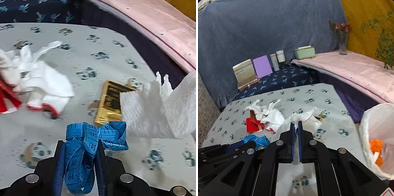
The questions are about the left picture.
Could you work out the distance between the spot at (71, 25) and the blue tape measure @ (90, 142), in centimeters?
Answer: About 38 cm
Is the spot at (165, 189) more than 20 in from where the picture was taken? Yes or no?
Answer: No
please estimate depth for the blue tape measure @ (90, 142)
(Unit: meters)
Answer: About 0.11 m
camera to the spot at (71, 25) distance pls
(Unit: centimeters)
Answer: About 42 cm
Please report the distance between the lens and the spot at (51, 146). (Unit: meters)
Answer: About 0.20 m
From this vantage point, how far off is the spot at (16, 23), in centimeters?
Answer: About 36 cm
